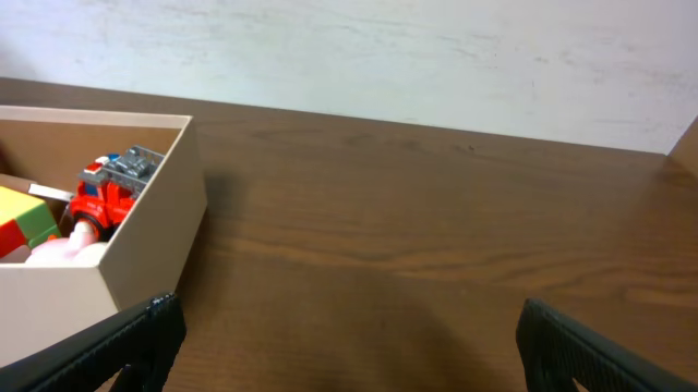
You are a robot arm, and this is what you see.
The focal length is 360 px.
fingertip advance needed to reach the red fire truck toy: 18.6 cm
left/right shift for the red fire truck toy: Left: 18.5 cm
